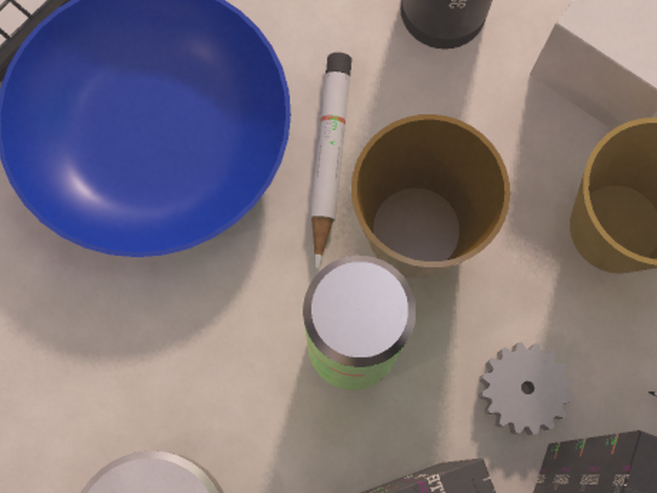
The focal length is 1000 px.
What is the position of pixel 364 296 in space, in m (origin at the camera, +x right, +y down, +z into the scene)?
(0.017, 0.023, 0.464)

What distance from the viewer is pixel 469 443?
0.580 metres

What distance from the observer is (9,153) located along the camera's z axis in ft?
1.917

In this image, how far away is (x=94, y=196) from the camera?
1.987ft

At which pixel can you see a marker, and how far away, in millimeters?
(329, 149), 604 millimeters

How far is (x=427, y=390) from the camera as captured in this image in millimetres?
587

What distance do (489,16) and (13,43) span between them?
30.0 cm

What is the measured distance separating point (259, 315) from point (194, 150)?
0.360 feet

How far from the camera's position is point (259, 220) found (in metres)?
0.610

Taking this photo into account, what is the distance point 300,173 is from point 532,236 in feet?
0.484

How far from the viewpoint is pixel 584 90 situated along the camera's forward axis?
0.603 meters

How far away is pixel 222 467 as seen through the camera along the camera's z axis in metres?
0.577

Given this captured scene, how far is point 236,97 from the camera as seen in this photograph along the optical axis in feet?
2.031

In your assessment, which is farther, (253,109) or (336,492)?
(253,109)

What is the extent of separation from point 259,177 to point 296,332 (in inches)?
3.71

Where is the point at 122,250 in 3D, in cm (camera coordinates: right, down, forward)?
(-11.7, 0.2, 56.8)
